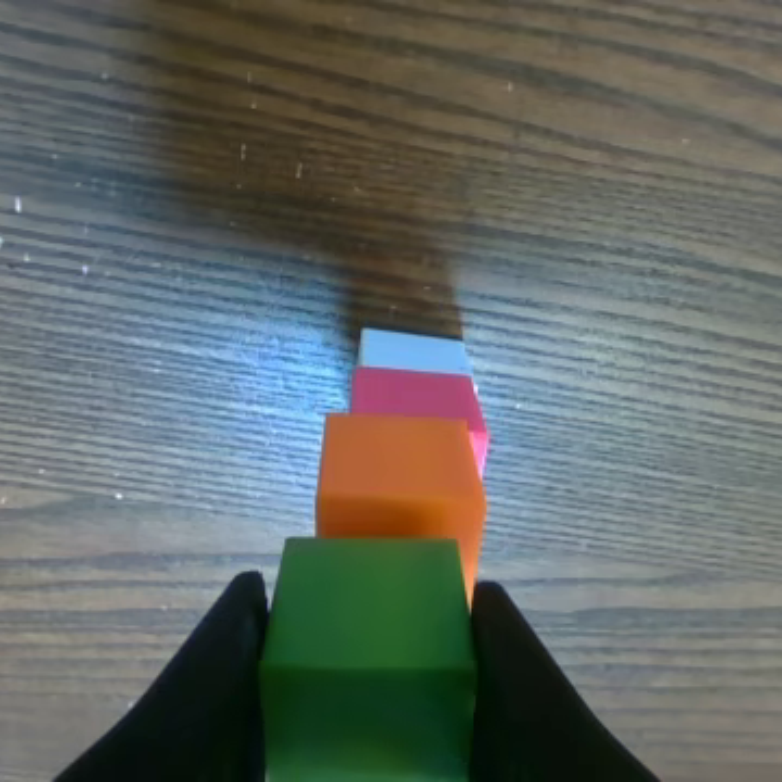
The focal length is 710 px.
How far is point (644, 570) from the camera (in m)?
0.209
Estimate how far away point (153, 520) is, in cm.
20.1
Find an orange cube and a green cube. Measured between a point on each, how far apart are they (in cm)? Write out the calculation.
Orange cube: pixel (400, 489), depth ~ 11.2 cm
Green cube: pixel (366, 670), depth ~ 7.8 cm
Gap across the image ~ 1.6 cm
Depth gap = 11.2 - 7.8 = 3.4 cm
Distance = sqrt(gap across the image**2 + depth gap**2) = sqrt(1.6**2 + 3.4**2) = 3.8 cm
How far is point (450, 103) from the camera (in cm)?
15.4
